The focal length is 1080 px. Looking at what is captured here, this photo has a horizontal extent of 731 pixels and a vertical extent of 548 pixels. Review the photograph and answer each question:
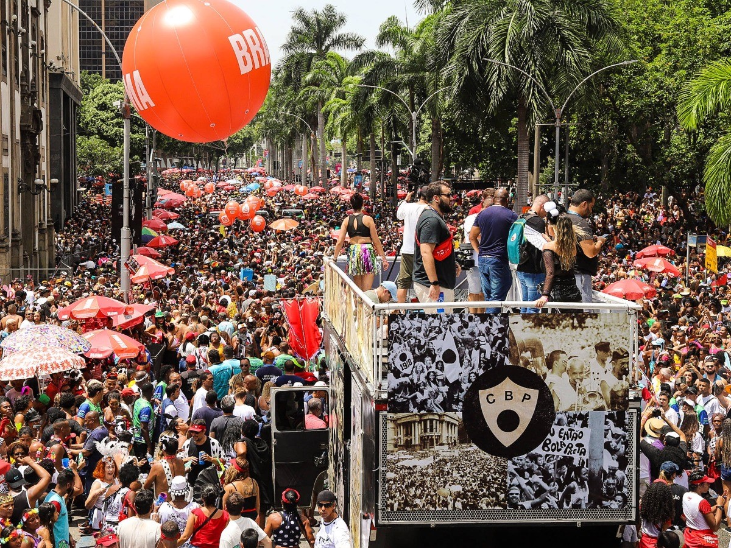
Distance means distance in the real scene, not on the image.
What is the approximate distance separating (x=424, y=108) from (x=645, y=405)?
46672 millimetres

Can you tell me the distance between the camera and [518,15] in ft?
134

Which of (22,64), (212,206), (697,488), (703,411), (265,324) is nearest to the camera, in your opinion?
(697,488)

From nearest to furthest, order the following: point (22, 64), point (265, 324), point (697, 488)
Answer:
1. point (697, 488)
2. point (265, 324)
3. point (22, 64)

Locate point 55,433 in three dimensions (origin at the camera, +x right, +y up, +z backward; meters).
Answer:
(-3.32, -1.71, -11.54)

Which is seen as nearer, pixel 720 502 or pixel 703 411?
pixel 720 502

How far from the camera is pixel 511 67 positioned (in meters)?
39.9

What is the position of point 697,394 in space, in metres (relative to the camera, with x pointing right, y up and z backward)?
(4.23, -1.53, -13.84)

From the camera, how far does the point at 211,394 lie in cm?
1268

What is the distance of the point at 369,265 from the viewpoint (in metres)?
11.6

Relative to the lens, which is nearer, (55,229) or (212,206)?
(55,229)

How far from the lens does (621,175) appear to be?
4817cm

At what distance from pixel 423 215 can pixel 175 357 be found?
977 cm

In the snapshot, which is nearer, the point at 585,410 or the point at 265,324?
the point at 585,410

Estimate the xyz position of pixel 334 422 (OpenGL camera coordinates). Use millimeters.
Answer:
(-315, -1526, -11091)

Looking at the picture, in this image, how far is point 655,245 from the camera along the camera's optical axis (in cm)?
3161

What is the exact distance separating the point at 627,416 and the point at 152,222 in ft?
117

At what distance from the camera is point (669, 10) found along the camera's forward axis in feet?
149

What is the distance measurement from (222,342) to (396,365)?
1025 centimetres

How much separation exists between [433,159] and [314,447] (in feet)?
154

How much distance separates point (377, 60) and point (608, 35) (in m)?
22.9

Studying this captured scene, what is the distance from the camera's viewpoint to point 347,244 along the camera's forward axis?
1243 cm

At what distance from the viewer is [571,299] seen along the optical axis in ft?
29.1
